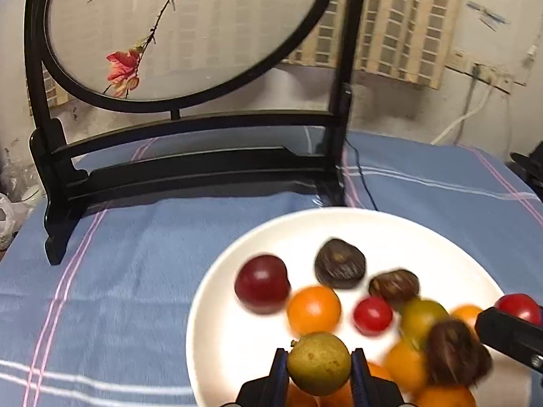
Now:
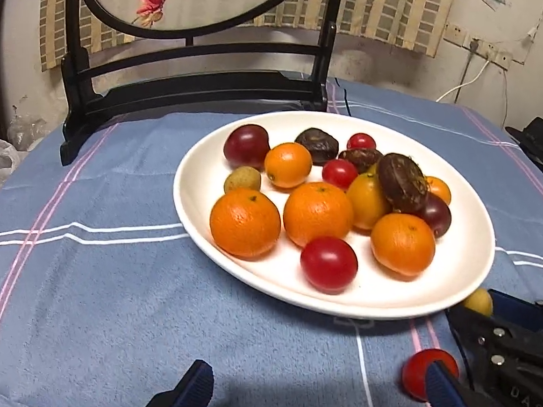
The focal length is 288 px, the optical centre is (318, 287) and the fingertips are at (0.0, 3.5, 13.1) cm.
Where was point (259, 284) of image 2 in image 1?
out of view
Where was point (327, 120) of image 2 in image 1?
[348, 220]
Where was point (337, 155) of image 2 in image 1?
[366, 280]
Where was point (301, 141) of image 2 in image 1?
[323, 265]
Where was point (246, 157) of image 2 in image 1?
[261, 297]
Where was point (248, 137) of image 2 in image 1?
[264, 276]
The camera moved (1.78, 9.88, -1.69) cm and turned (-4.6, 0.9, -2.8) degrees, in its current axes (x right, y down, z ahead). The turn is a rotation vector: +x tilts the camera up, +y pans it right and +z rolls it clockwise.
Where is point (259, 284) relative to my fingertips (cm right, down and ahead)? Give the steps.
In image 1: out of view, so can't triangulate
Depth by eye ≈ 13.4 cm
Right of the camera = (x − centre x) × depth ÷ focal length = (259 − 318) × 13.4 ÷ 288 = -2.7 cm
Down from the camera = (y − centre y) × depth ÷ focal length = (284 − 287) × 13.4 ÷ 288 = -0.1 cm
From the fingertips = (right, down, depth) − fingertips = (-2.7, -0.1, 13.4) − (0.0, 3.5, 13.1) = (-2.7, -3.6, 0.3) cm
Between the fingers? no
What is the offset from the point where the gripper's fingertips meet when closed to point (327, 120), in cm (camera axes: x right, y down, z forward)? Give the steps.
In image 1: (348, 220)
Lens distortion: too large to triangulate
Depth by eye ≈ 27.8 cm
Right of the camera ≈ 1.0 cm
Down from the camera ≈ -18.3 cm
From the fingertips = (right, down, depth) − fingertips = (1.0, -18.3, 27.8) − (0.0, 3.5, 13.1) = (1.0, -21.8, 14.7) cm
Between the fingers? no
